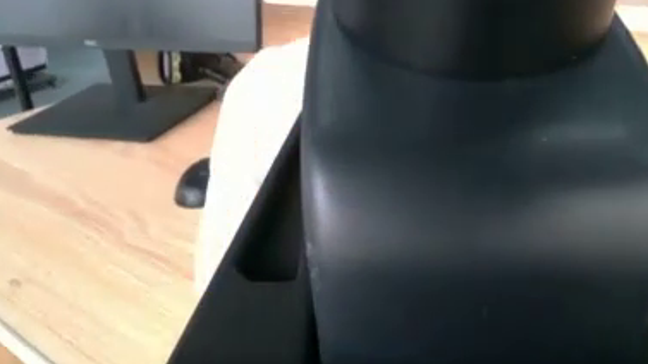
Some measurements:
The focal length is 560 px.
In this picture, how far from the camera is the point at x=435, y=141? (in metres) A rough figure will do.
~0.05 m.
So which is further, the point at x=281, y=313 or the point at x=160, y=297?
The point at x=160, y=297.
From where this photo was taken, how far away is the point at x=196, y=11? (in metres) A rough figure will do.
~0.74 m.
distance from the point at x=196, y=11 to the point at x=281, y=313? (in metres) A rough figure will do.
~0.72 m.
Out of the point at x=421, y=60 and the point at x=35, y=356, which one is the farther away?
The point at x=35, y=356.
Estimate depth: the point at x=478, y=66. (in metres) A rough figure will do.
~0.06 m.
